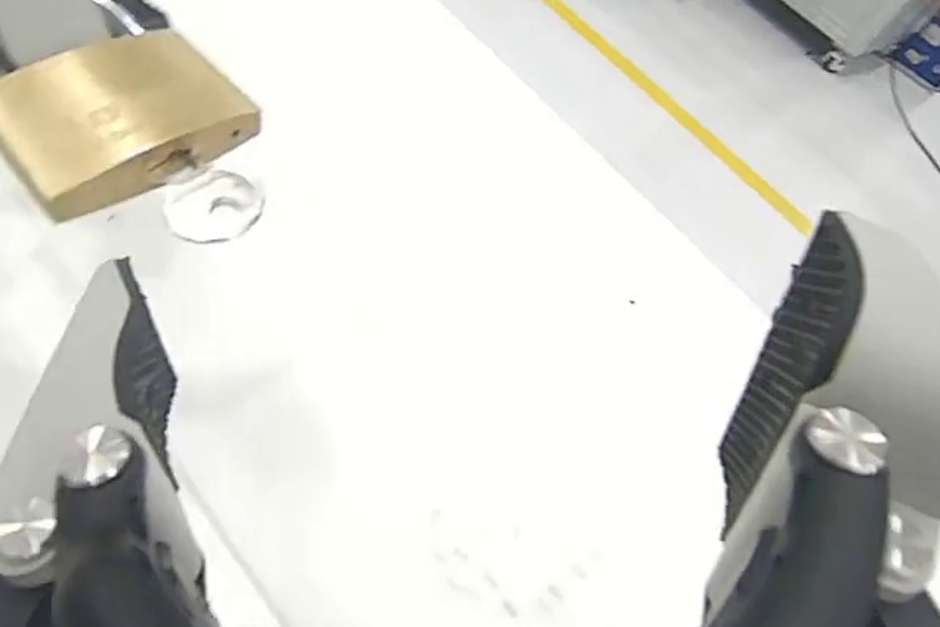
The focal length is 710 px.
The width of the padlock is 2 in.
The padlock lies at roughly 6 in from the camera.
